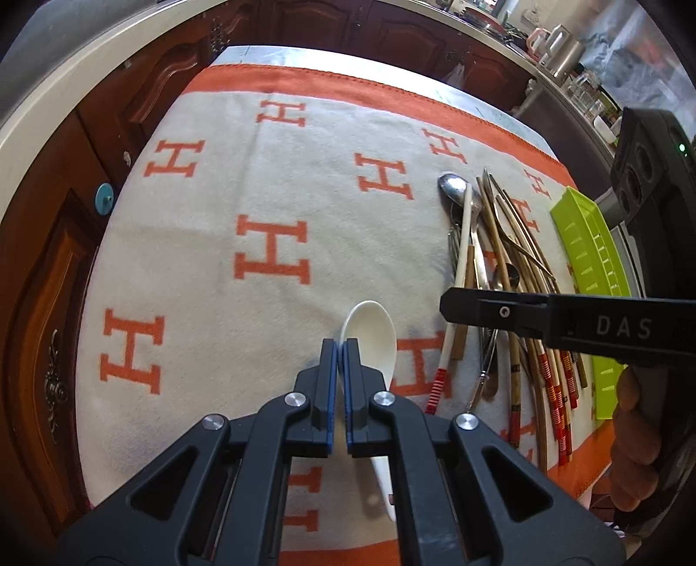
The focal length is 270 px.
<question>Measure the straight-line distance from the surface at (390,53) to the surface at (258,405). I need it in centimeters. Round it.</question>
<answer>106 centimeters.</answer>
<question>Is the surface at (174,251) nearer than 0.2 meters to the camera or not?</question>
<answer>Yes.</answer>
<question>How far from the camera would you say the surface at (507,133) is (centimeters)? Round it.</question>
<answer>33 centimeters.</answer>
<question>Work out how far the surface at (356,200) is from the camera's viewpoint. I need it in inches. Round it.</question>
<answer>8 inches.</answer>
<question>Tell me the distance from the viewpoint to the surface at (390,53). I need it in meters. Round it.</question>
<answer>0.71 meters.</answer>
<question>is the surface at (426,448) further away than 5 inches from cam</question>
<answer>No.</answer>
